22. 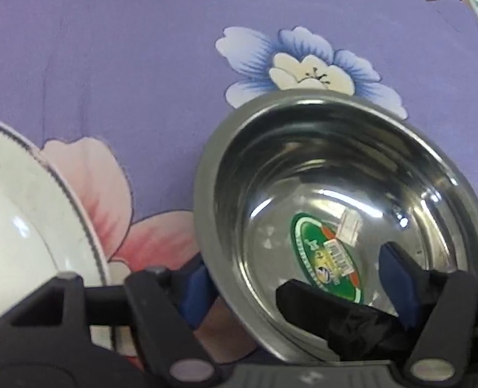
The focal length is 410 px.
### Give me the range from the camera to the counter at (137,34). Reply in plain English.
254 mm or so.

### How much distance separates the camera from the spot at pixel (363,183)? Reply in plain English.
The spot at pixel (363,183) sits about 205 mm away.

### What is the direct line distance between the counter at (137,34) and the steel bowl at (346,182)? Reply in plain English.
Straight line: 167 mm.

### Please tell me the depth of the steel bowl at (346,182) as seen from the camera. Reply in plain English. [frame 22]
Roughly 205 mm.

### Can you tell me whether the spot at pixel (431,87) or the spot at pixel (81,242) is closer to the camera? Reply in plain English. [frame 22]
That's the spot at pixel (81,242).

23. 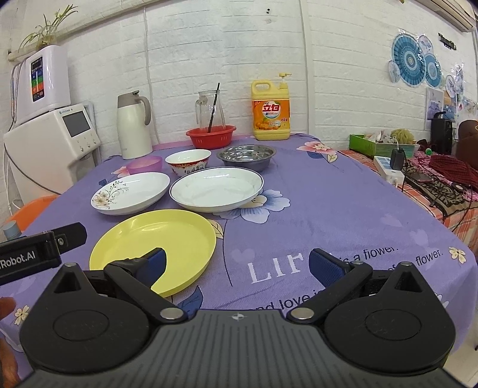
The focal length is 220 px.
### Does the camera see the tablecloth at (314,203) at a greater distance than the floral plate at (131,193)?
No.

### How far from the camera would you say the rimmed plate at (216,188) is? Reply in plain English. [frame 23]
It's 450 mm away.

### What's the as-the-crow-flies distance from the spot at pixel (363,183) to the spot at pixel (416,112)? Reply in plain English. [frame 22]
Straight line: 124 mm.

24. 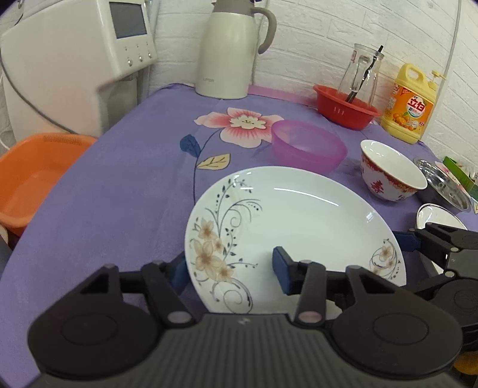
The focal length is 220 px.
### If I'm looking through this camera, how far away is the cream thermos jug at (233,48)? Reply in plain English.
That's 397 mm.

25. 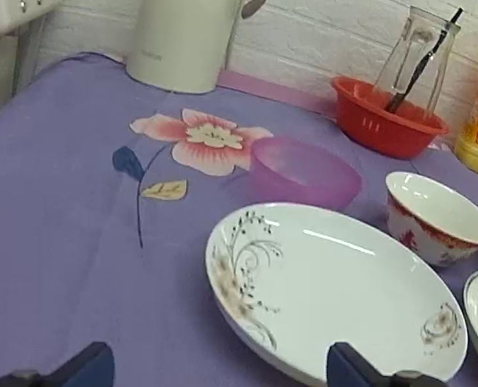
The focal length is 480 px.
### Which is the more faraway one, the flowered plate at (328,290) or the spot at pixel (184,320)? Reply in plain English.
The flowered plate at (328,290) is deeper.

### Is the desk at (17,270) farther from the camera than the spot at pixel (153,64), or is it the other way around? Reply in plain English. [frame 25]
The spot at pixel (153,64), I'd say.

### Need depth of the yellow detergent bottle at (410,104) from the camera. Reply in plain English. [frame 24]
Looks like 469 mm.

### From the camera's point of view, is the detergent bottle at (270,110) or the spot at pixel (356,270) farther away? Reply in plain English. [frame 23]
The detergent bottle at (270,110) is the more distant one.

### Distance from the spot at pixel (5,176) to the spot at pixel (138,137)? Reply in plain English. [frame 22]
79 mm or so.

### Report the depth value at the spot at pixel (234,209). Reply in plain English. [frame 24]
Its depth is about 188 mm.

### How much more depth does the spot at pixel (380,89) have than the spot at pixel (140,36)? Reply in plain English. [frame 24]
165 mm.

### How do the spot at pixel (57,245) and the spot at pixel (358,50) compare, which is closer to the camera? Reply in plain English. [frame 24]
The nearer one is the spot at pixel (57,245).

